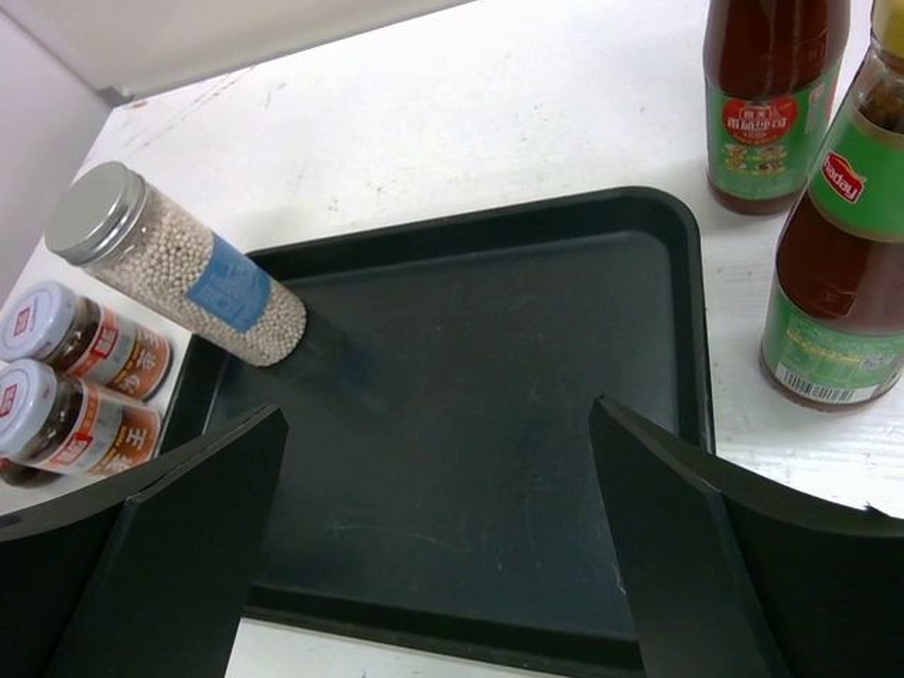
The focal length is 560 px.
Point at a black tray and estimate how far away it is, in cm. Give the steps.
Location: (438, 521)
Endpoints: (402, 644), (479, 213)
Size in pixels = √((479 − 402)² + (644 − 213)²) = 438 px
Real size ≈ 23.9 cm
Distance = focal length × real size / size in pixels = 560 × 23.9 / 438 = 30.6 cm
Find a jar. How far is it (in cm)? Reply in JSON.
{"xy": [115, 226], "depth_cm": 27.3}
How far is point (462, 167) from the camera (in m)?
0.399
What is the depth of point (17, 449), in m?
0.325
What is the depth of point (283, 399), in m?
0.375
